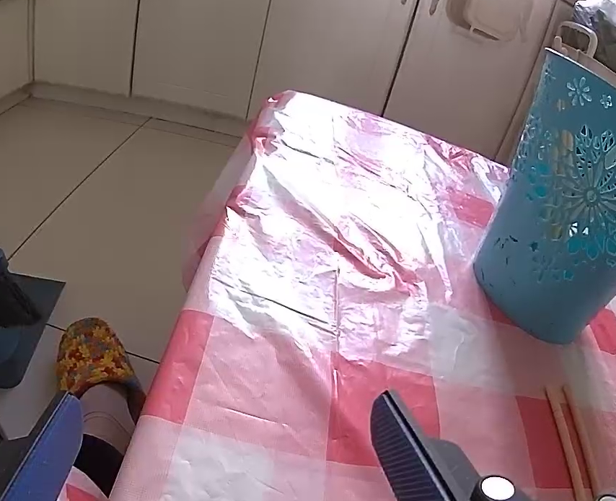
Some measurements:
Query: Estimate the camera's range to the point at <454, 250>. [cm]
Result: 31.1 cm
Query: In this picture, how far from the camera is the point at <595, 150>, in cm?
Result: 19.8 cm
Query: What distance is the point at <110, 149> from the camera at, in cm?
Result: 110.0 cm
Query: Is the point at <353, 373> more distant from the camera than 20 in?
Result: no
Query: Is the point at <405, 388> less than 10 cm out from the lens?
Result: no
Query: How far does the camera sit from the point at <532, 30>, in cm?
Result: 100.2 cm
